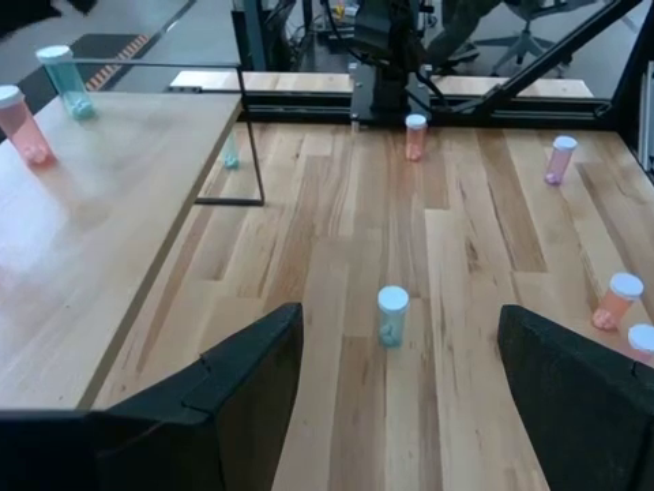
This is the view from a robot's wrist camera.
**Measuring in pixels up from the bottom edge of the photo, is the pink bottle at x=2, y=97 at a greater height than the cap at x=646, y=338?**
yes

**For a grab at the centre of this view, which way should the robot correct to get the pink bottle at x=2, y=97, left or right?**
left

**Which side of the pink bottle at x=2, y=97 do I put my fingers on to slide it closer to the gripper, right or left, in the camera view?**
left

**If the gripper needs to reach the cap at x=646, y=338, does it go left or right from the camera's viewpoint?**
right

